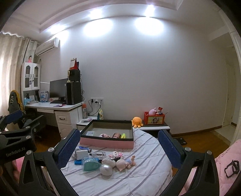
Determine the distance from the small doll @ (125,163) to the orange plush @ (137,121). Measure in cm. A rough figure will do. 107 centimeters.
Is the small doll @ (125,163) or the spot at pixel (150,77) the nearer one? The small doll @ (125,163).
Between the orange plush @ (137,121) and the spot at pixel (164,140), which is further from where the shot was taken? The orange plush @ (137,121).
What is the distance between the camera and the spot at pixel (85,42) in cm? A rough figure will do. 147 centimeters.
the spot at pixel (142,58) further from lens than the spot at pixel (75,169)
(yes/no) Yes.
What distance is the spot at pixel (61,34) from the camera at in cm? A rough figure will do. 148 centimeters.
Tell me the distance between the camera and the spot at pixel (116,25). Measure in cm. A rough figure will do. 136 centimeters.
